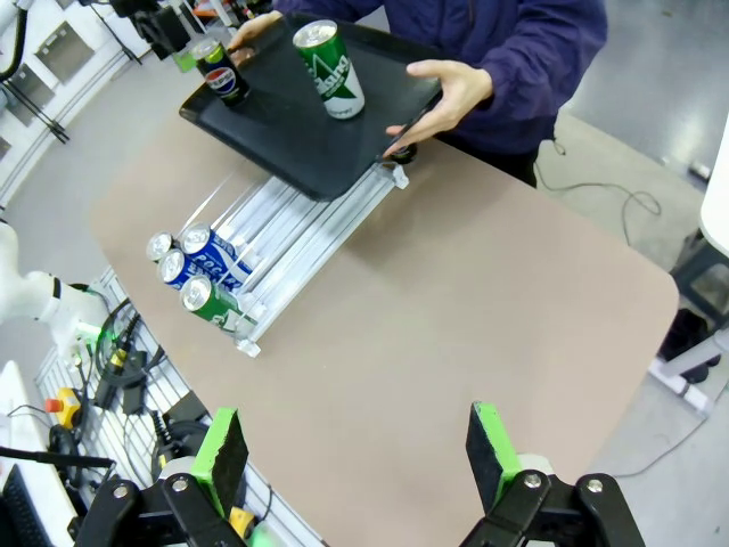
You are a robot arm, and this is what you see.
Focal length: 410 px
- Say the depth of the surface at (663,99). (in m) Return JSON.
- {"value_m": 1.583}
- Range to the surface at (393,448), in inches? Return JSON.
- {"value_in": 20.4}
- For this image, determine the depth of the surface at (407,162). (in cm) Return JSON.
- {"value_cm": 67.9}
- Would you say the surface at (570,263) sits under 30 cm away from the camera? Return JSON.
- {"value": false}
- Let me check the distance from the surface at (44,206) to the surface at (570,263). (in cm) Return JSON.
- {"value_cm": 363.0}
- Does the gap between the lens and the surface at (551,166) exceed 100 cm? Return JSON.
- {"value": true}
